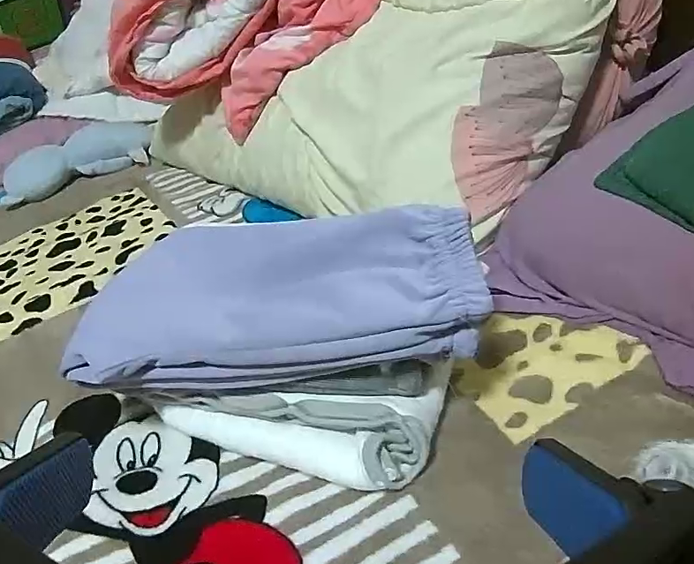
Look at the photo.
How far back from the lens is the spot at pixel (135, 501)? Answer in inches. Estimated at 15.5 inches.
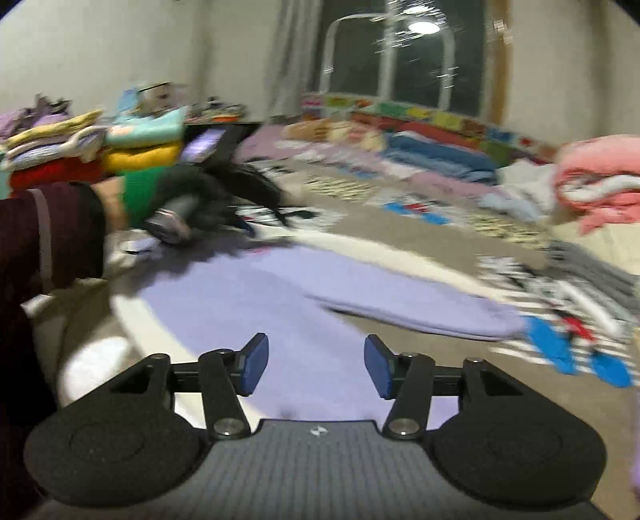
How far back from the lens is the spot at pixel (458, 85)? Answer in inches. Estimated at 55.7 inches.
